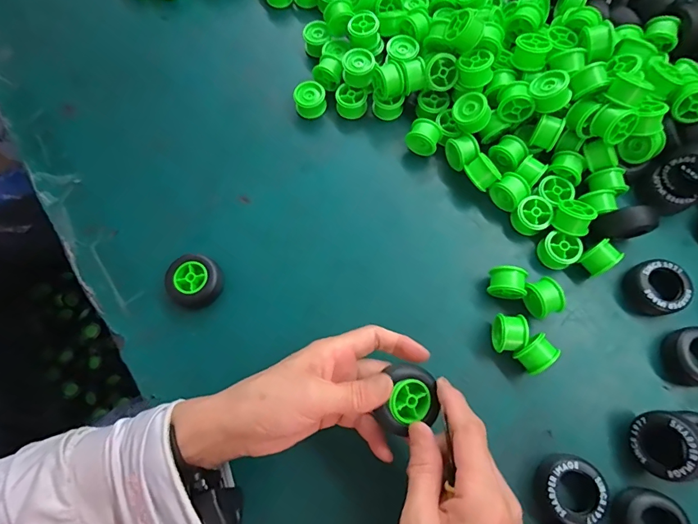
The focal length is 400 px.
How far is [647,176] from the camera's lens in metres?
0.40

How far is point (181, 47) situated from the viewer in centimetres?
47.6

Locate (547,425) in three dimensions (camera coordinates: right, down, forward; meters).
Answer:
(0.171, 0.141, 0.349)

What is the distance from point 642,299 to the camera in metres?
0.38

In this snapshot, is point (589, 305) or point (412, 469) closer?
point (412, 469)

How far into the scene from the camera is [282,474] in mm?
341

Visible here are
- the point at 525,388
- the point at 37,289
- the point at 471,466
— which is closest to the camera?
the point at 471,466

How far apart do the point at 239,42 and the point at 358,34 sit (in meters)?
0.15

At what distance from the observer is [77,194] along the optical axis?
1.394 feet

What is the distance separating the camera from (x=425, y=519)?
9.37 inches

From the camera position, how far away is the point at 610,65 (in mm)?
384

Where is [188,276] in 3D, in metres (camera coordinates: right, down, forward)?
(-0.148, 0.014, 0.371)

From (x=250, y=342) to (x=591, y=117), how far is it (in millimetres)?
377

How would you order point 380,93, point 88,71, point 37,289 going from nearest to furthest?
point 380,93
point 88,71
point 37,289

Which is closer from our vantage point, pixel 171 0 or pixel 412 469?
pixel 412 469

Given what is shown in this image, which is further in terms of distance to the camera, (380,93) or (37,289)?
(37,289)

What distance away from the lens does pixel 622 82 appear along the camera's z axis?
0.36 m

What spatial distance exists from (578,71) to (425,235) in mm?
201

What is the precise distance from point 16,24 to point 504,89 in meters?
0.60

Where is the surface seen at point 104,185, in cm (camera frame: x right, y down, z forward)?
(-25.8, -8.0, 42.4)

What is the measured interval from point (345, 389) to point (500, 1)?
466 millimetres

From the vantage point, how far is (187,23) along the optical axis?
1.645ft

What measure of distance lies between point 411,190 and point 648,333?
0.26 metres
